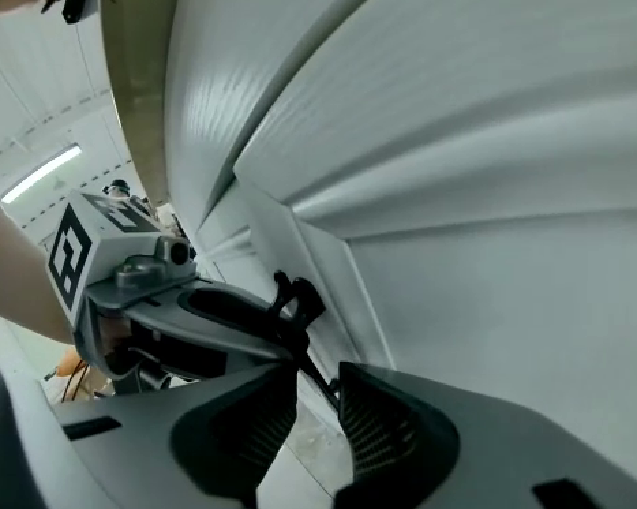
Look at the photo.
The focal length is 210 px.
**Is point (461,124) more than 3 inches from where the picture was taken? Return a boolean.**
false

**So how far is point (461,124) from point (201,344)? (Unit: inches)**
5.1 inches

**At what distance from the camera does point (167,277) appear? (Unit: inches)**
5.4 inches

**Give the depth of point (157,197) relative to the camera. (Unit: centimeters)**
30.1 centimeters

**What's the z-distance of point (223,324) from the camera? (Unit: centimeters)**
10.9 centimeters

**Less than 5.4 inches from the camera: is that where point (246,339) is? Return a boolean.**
true

